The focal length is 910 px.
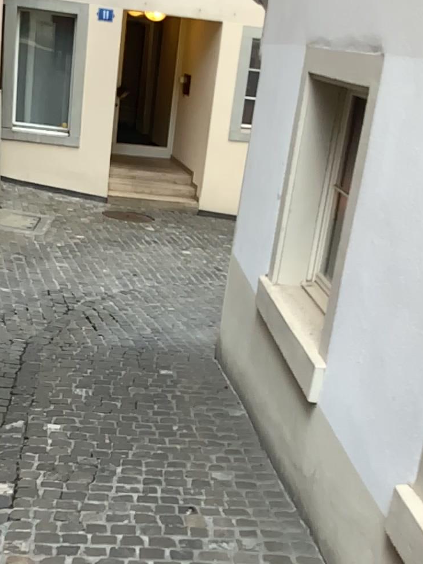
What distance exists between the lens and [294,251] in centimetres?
495

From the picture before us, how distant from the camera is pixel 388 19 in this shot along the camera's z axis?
3.33 m

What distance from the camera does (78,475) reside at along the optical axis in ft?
12.9

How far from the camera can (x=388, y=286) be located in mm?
3022

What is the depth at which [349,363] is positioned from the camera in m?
3.31

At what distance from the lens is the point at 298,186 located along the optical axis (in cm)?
490

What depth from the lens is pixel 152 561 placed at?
10.5ft

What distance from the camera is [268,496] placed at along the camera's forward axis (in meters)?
3.91

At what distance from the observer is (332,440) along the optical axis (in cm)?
340
